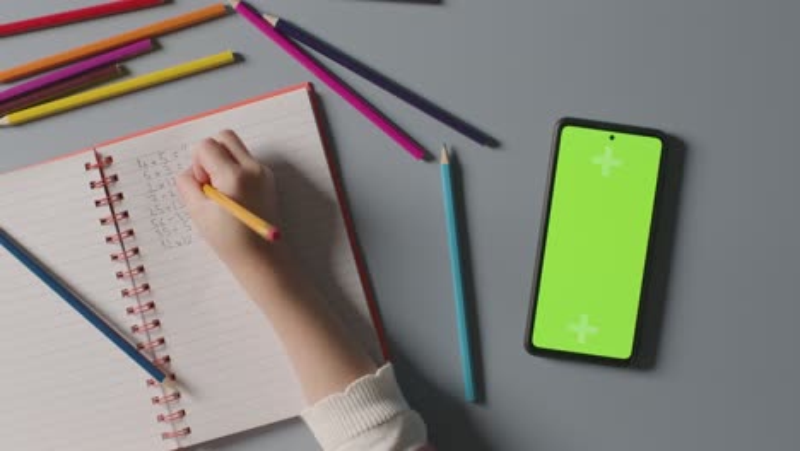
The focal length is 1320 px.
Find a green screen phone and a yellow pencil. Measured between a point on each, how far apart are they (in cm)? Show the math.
Green screen phone: at (595, 240), depth ≈ 91.9 cm
Yellow pencil: at (243, 214), depth ≈ 84.9 cm
Difference in the image plane ≈ 23.8 cm
Depth difference = 91.9 − 84.9 = 7.0 cm
Straight-line distance = √(difference in the image plane² + depth difference²) = √(23.8² + 7.0²) = 24.8 cm
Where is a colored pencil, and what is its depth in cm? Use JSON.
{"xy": [458, 274], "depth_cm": 91.2}
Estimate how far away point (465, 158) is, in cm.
91.6
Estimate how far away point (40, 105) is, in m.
0.923
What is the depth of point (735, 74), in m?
0.908
